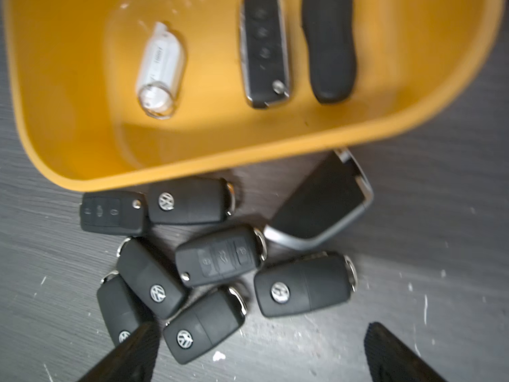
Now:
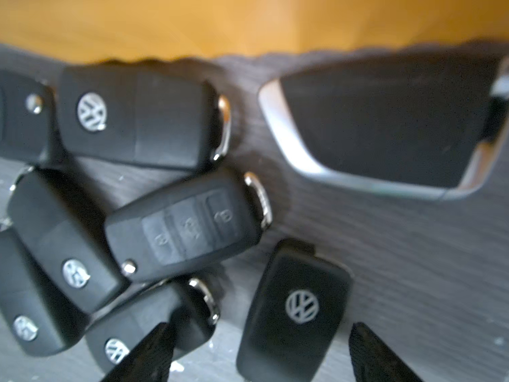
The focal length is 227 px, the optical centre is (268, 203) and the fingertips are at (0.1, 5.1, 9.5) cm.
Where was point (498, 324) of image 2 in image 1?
[405, 276]
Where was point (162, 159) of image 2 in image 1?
[202, 219]
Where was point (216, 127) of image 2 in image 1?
[227, 197]
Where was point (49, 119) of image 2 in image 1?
[143, 210]
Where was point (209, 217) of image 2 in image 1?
[234, 251]
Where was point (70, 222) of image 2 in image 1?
[154, 263]
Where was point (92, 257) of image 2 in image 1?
[167, 281]
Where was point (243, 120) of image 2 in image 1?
[241, 190]
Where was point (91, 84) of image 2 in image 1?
[164, 188]
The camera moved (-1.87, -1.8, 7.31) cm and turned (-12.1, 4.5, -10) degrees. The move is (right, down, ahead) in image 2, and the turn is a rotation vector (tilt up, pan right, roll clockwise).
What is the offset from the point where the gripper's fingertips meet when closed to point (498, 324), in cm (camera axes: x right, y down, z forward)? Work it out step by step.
In image 1: (405, 276)
Lens distortion: small
With the camera's turn undone = (405, 276) rotated by (12.1, -4.5, 10) degrees = (366, 243)
Disparity in x = 366 - 498 = -132 px
Pixels from centre = 366 - 268 = 98 px
Depth = (focal length × move right - pixels from centre × move ahead) / disparity = (227 × (-1.87) - 98 × 7.31) / (-132) = (-424.49 - 716.38) / (-132) = -1140.87 / (-132) = 8.6 cm
Right of the camera ≈ 8.8 cm
Down from the camera ≈ 4.3 cm
From the fingertips = (right, down, depth) - fingertips = (8.8, 4.3, 8.6) - (0.1, 5.1, 9.5) = (8.7, -0.8, -0.9) cm
Between the fingers? no
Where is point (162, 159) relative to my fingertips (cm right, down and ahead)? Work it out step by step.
In image 1: (202, 219)
Lens distortion: small
With the camera's turn undone = (202, 219) rotated by (12.1, -4.5, 10) degrees = (184, 157)
Disparity in x = 184 - 162 = 22 px
Pixels from centre = 184 - 268 = -84 px
Depth = (focal length × move right - pixels from centre × move ahead) / disparity = (227 × (-1.87) - (-84) × 7.31) / 22 = (-424.49 - (-614.04)) / 22 = 189.55 / 22 = 8.6 cm
Right of the camera ≈ -4.0 cm
Down from the camera ≈ -1.5 cm
From the fingertips = (right, down, depth) - fingertips = (-4.0, -1.5, 8.6) - (0.1, 5.1, 9.5) = (-4.1, -6.6, -0.9) cm
Between the fingers? no
